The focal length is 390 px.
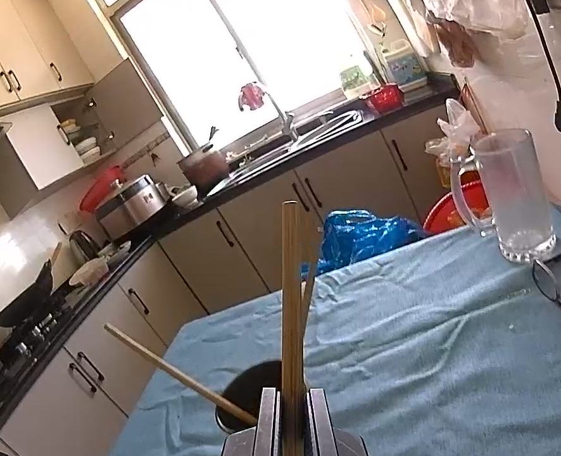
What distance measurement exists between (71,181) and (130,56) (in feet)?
2.621

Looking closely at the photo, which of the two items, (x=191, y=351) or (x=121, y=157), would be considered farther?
(x=121, y=157)

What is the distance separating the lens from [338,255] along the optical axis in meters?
1.001

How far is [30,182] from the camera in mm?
1492

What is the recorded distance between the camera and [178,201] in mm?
1839

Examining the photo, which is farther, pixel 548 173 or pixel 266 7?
pixel 266 7

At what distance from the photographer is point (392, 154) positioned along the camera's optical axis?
140.7cm

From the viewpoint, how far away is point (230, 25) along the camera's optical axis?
1887 mm

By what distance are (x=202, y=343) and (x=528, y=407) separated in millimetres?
524

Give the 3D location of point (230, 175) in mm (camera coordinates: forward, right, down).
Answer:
(2027, -262, -282)

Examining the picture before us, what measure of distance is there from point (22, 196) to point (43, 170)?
0.159 metres

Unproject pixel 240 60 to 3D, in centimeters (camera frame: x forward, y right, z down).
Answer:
(197.7, -21.6, -92.1)

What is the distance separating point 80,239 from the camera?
1.822 m

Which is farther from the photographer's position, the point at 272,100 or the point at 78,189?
the point at 78,189

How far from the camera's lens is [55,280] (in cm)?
166.8

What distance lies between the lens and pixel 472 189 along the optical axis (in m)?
0.885

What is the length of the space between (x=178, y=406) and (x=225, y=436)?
0.130 m
